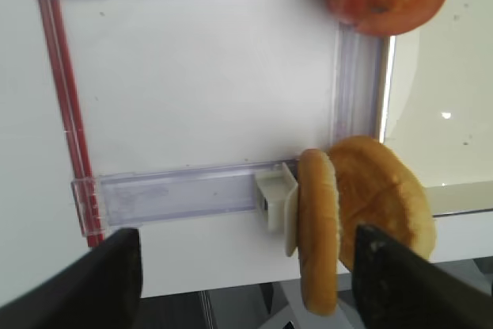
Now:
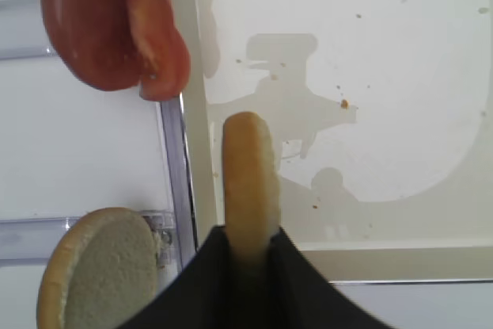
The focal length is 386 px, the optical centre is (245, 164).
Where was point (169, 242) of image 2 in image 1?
hidden
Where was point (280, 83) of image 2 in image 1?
[459, 24]
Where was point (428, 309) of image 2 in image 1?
out of view
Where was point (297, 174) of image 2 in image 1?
[456, 113]
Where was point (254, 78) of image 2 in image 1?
[436, 19]
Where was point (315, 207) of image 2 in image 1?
[465, 144]
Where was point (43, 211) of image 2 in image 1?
[198, 161]
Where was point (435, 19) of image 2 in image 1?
out of view
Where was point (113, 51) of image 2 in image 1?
out of view
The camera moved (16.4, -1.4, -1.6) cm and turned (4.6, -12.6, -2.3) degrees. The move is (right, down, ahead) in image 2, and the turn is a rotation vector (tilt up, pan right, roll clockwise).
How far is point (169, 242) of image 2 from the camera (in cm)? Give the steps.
Match in image 1: hidden, so can't triangulate
Depth by eye: about 26.3 cm
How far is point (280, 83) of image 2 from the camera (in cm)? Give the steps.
Match in image 1: (459, 24)
Lens distortion: small
With the camera's turn undone = (459, 24) rotated by (-4.6, 12.6, 2.3) degrees = (585, 50)
Disparity in x = 585 - 280 = 305 px
Pixels from centre = 585 - 245 = 340 px
Depth = (focal length * move right - pixels from centre * move ahead) / disparity = (386 * 16.4 - 340 * (-1.6)) / 305 = (6330.4 - (-544)) / 305 = 6874.4 / 305 = 22.5 cm
